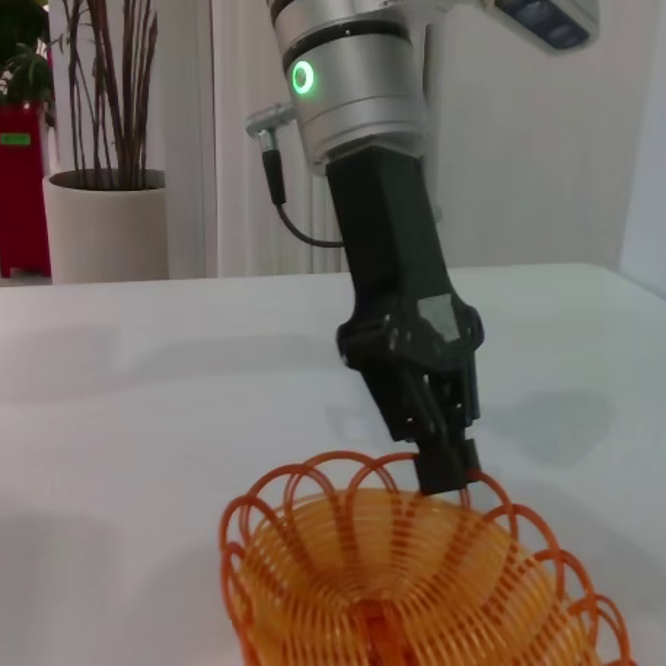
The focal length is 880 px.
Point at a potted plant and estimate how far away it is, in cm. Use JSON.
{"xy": [105, 206], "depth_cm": 234.2}
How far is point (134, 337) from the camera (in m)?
0.642
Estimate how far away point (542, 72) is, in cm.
136.8
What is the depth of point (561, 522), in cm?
42.9
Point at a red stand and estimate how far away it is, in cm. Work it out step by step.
Location: (12, 127)
Edge pixels: (11, 106), (25, 269)
Apparent size = √((25 - 11)² + (269 - 106)²) = 164 px
True size ≈ 58.4 cm
Depth = focal length · true size / apparent size = 880 · 58.4 / 164 = 313.4 cm
